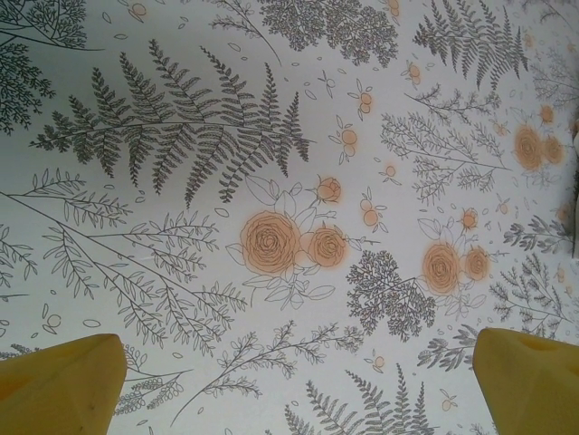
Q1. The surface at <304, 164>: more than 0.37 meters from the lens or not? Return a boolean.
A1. False

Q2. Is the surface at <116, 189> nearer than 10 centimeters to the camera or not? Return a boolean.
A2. False

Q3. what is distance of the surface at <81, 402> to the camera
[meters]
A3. 0.077 meters.

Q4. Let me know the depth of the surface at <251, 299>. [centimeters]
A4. 21.5 centimeters.

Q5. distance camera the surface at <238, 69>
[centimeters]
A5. 22.9 centimeters.

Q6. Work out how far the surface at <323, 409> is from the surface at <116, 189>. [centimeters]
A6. 18.4 centimeters.

